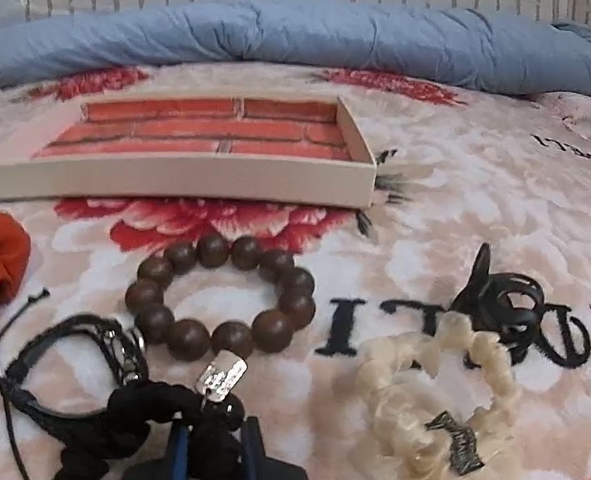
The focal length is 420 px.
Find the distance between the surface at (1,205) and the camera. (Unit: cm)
It's about 30.1 centimetres away.
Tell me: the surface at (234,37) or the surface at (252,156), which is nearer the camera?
It's the surface at (252,156).
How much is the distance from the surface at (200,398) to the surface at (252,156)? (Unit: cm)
I get 21.0 centimetres.
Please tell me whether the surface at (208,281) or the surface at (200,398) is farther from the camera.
My answer is the surface at (208,281).
